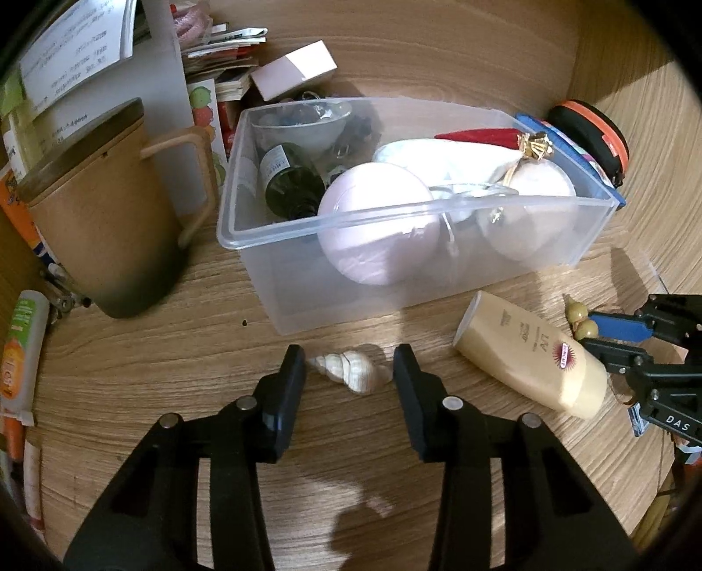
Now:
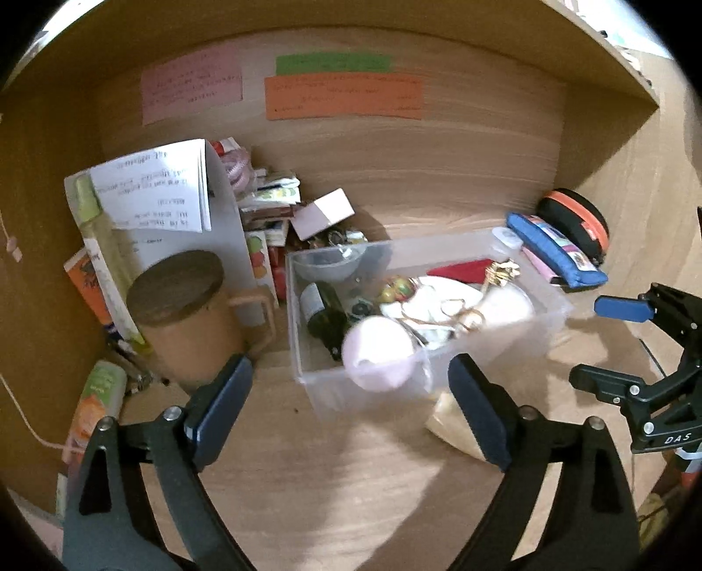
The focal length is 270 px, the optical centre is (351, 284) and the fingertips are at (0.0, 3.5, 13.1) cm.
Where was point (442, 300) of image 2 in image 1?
[465, 160]
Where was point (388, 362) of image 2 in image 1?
[396, 206]
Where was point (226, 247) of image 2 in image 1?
[160, 97]
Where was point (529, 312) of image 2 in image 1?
[572, 194]
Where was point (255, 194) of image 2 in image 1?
[207, 43]
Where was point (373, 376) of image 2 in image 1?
[368, 233]
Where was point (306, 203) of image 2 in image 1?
[275, 59]
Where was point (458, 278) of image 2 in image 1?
[482, 141]
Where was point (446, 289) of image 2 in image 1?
[469, 148]
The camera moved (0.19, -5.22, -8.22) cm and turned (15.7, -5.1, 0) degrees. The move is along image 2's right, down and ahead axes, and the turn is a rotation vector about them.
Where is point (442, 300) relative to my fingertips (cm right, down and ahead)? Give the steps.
In image 1: (465, 160)
Lens distortion: too large to triangulate
Depth: about 23.4 cm
Right of the camera: about 8.3 cm
Down from the camera: about 1.4 cm
From the fingertips = (right, down, depth) - fingertips = (8.3, 1.4, 23.4) - (0.0, 3.5, 13.1) = (8.3, -2.1, 10.3) cm
Is that point where the fingertips would close? no
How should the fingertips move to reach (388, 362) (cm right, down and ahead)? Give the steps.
In image 1: (396, 206)
Lens distortion: small
With the camera's turn undone = (396, 206) rotated by (-15.7, 5.1, 0) degrees = (419, 281)
Parallax in y = 281 - 362 = -81 px
Pixels from centre = 281 - 284 = -3 px
Depth = (focal length * move down - pixels from centre * move ahead) / parallax = (270 * (-5.22) - (-3) * (-8.22)) / (-81) = (-1409.4 - 24.66) / (-81) = -1434.06 / (-81) = 17.7 cm
Right of the camera: about 2.5 cm
Down from the camera: about 5.3 cm
From the fingertips = (right, down, depth) - fingertips = (2.5, 5.3, 17.7) - (0.0, 3.5, 13.1) = (2.5, 1.8, 4.6) cm
Is that point where the fingertips would close? no
